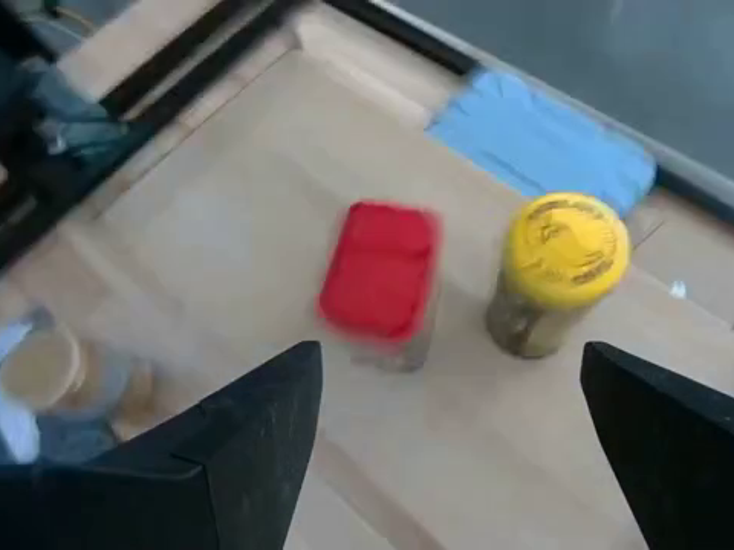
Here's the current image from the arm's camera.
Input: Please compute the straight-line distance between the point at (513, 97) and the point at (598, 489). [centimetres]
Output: That's roughly 35.3 centimetres.
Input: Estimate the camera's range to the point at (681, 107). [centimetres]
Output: 136.4 centimetres or so.
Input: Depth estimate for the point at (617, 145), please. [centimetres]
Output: That's 42.6 centimetres.
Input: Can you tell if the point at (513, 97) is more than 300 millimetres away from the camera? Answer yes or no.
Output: Yes.
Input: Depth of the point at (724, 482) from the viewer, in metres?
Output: About 0.061 metres.
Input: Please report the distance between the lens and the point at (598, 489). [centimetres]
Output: Somewhere near 24.8 centimetres.
